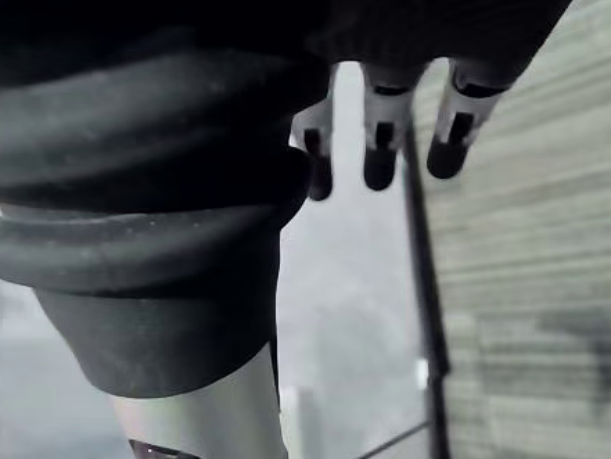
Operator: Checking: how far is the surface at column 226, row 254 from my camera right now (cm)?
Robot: Around 6.2 cm
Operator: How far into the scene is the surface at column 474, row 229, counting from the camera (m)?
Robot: Around 0.638 m
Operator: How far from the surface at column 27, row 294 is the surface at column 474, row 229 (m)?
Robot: Around 0.564 m
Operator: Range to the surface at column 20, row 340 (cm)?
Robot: Around 30.7 cm
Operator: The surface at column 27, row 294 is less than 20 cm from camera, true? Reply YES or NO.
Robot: NO
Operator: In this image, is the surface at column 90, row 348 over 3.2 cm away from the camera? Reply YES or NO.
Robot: YES
